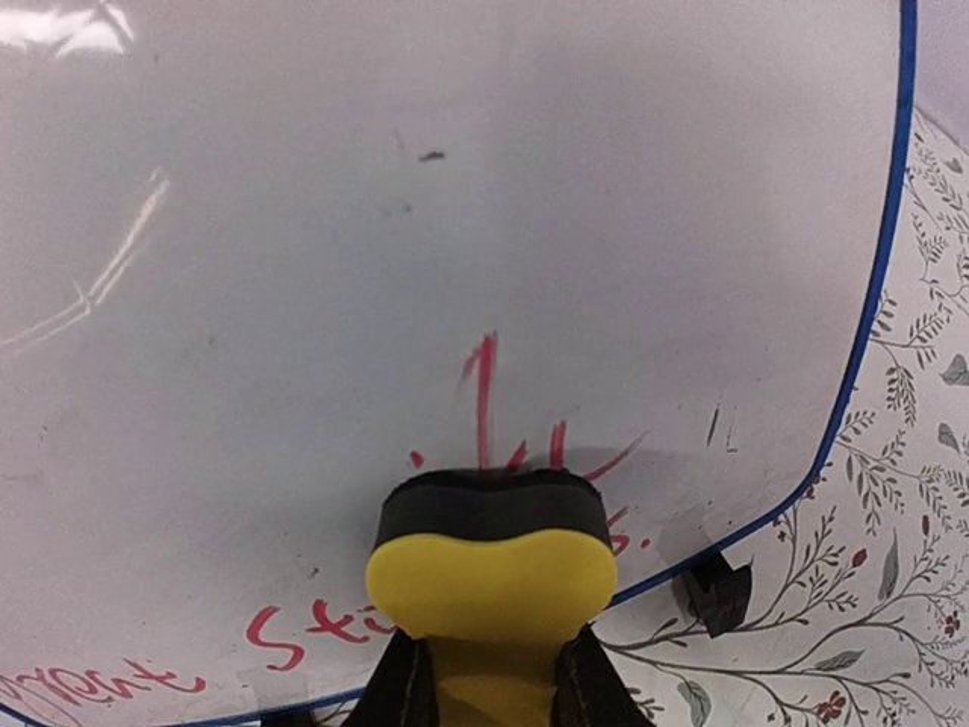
**If the blue strip at (828, 435) were slid straight up to the top edge of the photo, would it still be in the right half?**
yes

**Which side edge of the image is the whiteboard at (330, 250) close to, right or left?**
left

